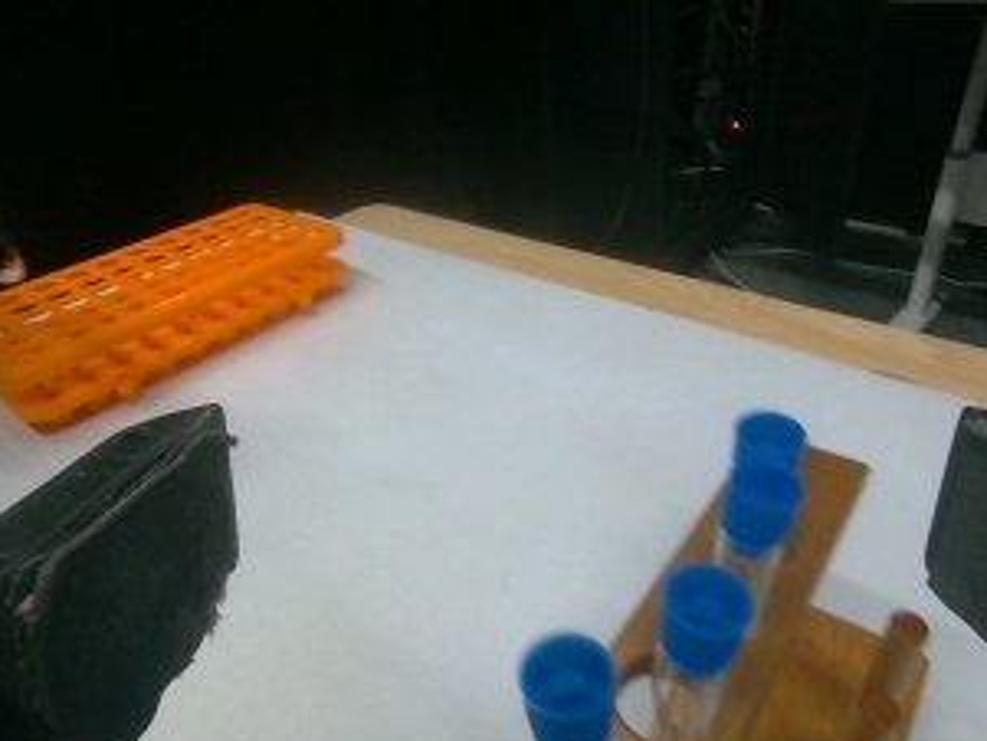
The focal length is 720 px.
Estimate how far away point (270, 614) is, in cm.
29.1
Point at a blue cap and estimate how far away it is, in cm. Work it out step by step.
Pixel: (709, 601)
Edge pixels: (708, 565), (708, 677)
Size in pixels = 677 − 565 = 112 px
Physical size ≈ 2.0 cm
Depth = focal length × physical size ÷ size in pixels = 720 × 2.0 ÷ 112 = 12.9 cm
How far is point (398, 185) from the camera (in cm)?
169.2
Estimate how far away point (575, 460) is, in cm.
35.9
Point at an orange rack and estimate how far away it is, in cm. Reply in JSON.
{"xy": [77, 336], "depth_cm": 41.0}
